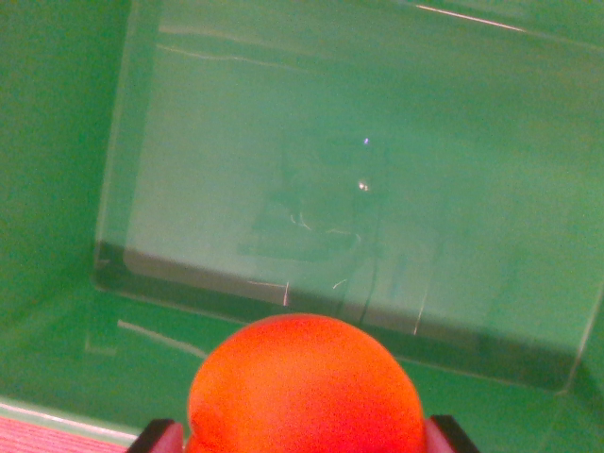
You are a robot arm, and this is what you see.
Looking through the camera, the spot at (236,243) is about 39.8 cm away.
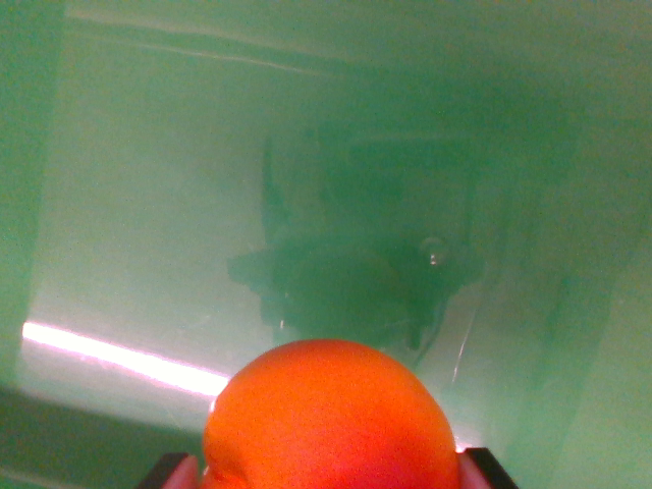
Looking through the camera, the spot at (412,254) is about 21.0 cm away.
